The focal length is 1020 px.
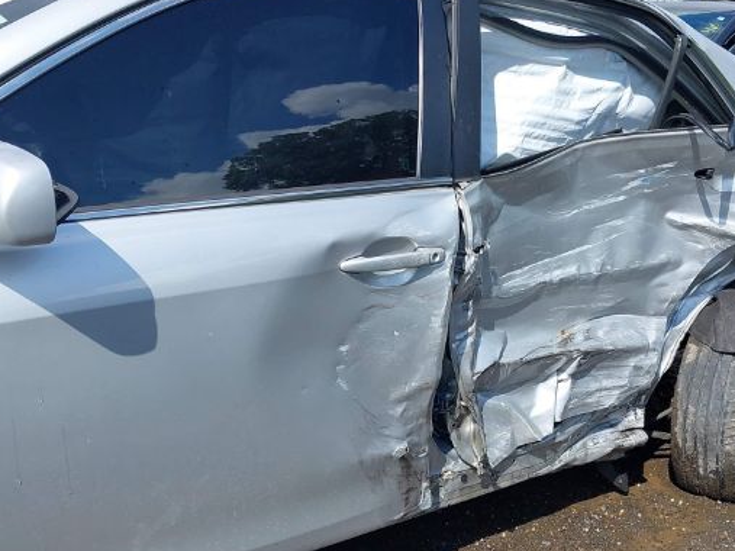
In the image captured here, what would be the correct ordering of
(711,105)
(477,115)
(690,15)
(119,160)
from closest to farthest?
(119,160)
(477,115)
(711,105)
(690,15)

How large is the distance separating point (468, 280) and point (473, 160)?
0.32 m

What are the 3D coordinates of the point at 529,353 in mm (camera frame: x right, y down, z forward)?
(452, 215, 2800)

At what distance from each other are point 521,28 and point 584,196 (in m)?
0.52

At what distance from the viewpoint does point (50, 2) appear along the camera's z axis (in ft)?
7.23

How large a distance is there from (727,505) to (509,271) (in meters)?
1.59

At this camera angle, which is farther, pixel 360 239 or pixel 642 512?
pixel 642 512

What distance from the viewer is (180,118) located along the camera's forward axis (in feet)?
7.37

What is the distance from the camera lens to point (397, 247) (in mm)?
2425

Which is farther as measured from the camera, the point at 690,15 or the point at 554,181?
the point at 690,15

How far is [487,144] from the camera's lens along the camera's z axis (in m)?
2.73

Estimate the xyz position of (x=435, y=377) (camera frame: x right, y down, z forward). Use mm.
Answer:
(171, 255, 2526)

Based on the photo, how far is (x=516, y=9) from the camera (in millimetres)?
2875

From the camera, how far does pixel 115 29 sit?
218cm

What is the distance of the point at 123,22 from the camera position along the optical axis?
86.2 inches

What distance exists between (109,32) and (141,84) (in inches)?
4.7

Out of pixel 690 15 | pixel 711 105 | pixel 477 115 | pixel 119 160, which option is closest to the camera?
pixel 119 160

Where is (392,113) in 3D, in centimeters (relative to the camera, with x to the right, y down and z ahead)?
(6, -40, 254)

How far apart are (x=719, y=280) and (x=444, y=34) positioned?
1.37 m

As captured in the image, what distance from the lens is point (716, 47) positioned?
3529 mm

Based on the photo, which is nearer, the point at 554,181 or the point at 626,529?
the point at 554,181

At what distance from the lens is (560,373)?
2907 millimetres

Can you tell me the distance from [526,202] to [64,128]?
47.6 inches
